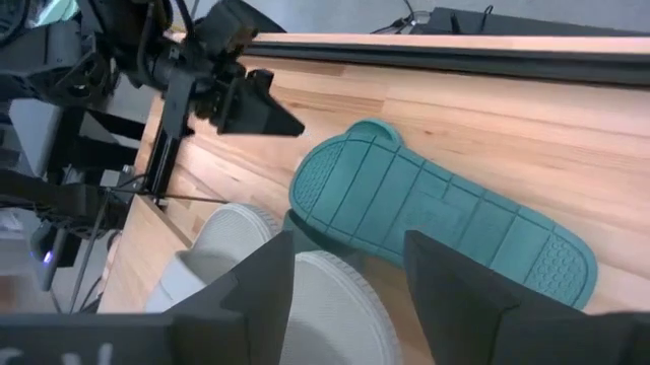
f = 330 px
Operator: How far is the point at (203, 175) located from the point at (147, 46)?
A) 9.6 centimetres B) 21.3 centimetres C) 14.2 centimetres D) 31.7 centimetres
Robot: D
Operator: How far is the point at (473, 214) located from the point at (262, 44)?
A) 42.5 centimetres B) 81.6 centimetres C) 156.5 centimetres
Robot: A
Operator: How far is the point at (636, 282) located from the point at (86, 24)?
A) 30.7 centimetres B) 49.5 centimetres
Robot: B
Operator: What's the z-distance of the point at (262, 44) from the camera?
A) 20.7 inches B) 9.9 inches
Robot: A
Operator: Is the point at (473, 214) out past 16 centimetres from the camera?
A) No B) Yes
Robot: B
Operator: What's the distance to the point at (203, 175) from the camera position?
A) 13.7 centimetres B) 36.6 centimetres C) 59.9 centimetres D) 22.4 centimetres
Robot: C
